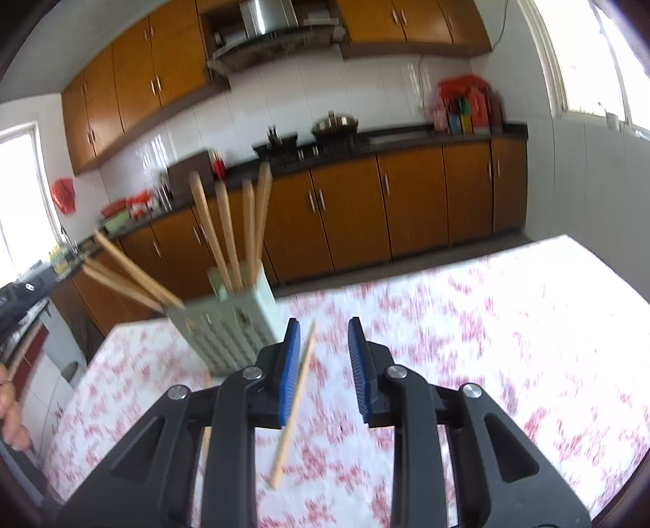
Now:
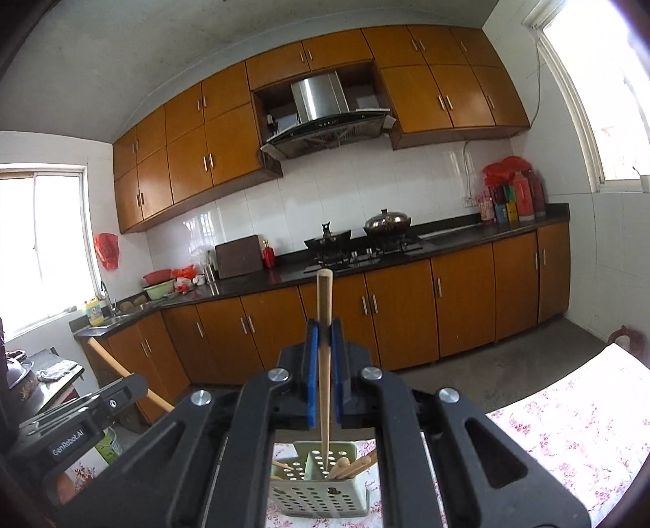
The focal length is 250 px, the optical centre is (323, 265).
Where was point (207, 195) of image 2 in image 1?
[156, 117]
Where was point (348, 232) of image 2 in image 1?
[295, 135]
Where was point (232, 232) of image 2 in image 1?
[183, 151]
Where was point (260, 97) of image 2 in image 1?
[207, 18]
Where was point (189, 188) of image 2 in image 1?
[137, 114]
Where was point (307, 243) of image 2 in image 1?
[255, 148]
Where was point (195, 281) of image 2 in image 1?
[150, 205]
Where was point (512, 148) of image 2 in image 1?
[472, 68]
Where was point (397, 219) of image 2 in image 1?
[344, 121]
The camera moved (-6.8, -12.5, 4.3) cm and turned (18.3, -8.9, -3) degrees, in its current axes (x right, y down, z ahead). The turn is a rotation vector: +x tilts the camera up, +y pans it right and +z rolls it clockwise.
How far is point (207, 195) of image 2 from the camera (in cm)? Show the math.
In image 1: (156, 117)
Lens distortion: too large to triangulate
Depth ≈ 175.2 cm
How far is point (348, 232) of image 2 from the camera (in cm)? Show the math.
In image 1: (295, 135)
Lens distortion: too large to triangulate
Depth ≈ 158.2 cm
